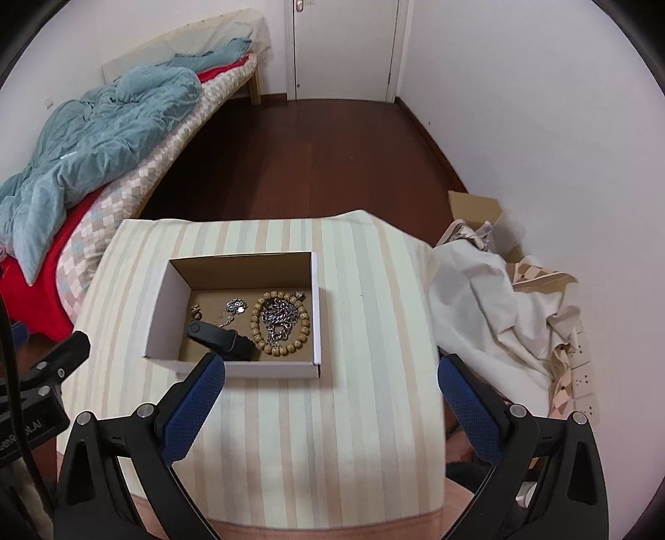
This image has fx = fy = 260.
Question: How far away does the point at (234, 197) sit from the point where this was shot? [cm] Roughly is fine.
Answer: That's 107 cm.

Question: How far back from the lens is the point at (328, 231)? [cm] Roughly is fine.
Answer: Somewhere near 38 cm.

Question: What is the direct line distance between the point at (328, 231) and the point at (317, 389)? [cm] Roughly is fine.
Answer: Just about 22 cm.

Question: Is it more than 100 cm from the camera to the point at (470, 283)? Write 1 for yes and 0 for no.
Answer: 0

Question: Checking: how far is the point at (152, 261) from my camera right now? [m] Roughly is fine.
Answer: Roughly 0.34 m.

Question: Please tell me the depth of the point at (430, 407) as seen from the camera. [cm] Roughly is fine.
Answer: That's 25 cm.

